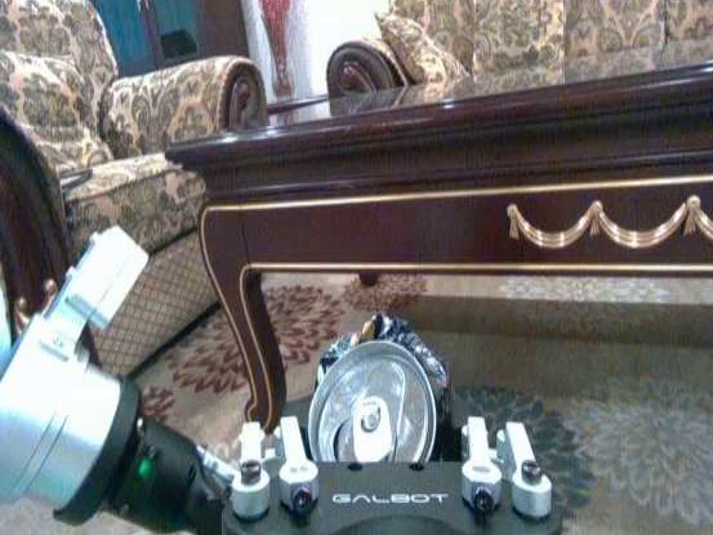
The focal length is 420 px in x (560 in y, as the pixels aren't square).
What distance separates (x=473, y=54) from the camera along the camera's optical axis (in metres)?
2.05

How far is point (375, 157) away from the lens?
0.67 metres

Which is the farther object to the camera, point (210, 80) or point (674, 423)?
point (210, 80)

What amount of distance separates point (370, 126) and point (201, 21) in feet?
7.88

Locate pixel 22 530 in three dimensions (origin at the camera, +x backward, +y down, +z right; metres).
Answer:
(-0.807, 0.388, -0.655)

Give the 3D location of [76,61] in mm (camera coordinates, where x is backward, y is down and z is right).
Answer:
(-1565, -580, -1049)

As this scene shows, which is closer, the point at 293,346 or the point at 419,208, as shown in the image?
the point at 419,208

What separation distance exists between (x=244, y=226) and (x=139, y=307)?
55.5 centimetres

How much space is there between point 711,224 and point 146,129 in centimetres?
163.7

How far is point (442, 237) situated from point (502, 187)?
0.349 ft

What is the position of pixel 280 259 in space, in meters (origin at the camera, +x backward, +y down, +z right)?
(-0.796, -0.011, -0.143)

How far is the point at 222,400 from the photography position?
1.06 m

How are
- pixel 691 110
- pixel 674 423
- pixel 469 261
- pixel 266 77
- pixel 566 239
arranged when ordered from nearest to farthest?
pixel 691 110 < pixel 566 239 < pixel 469 261 < pixel 674 423 < pixel 266 77

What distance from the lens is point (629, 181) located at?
548 mm

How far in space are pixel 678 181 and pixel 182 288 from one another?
1246 millimetres

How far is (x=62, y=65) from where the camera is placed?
1.47m

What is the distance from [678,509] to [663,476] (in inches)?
2.23

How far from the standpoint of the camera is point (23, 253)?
89.3cm

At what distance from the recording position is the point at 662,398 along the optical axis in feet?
2.72

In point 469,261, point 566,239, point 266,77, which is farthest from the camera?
point 266,77

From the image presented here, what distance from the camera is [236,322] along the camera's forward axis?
875 mm

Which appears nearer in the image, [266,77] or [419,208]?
[419,208]

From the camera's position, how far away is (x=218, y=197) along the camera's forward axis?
0.82 metres
